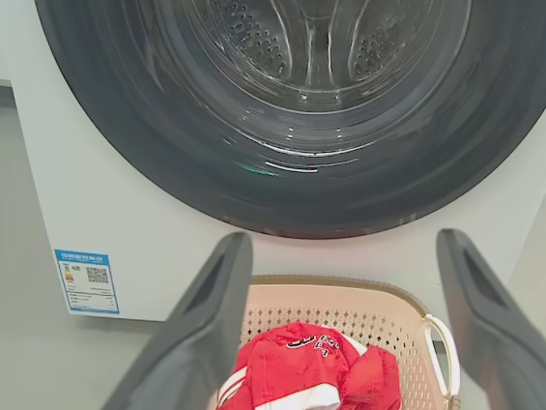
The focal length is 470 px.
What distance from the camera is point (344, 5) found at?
0.476 metres

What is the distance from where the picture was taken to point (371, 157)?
49.1cm

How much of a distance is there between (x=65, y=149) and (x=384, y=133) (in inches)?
13.75

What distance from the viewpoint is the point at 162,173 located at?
522 millimetres

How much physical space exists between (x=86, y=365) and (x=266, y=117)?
377 millimetres

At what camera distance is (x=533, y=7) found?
38.9cm

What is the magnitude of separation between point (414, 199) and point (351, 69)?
0.514 feet

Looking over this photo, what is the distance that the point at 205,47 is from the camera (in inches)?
19.40

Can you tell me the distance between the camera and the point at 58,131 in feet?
1.775

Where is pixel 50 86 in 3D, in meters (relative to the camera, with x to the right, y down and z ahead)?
(-0.225, -0.122, 0.514)

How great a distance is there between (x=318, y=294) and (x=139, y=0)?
1.239 ft

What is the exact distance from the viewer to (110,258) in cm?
61.6

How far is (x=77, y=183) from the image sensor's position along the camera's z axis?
576mm

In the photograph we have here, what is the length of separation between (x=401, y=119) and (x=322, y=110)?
0.092m

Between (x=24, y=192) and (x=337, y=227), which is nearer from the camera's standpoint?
(x=337, y=227)

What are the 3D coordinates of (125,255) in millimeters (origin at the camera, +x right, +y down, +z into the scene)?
(-177, 62, 610)

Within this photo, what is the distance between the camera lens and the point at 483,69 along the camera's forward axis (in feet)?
1.409

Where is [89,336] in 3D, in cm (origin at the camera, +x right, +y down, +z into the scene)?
(-23.5, 17.1, 65.8)

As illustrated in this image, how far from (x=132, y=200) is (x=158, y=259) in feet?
0.257

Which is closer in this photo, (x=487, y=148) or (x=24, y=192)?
(x=487, y=148)

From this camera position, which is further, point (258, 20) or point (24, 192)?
point (24, 192)
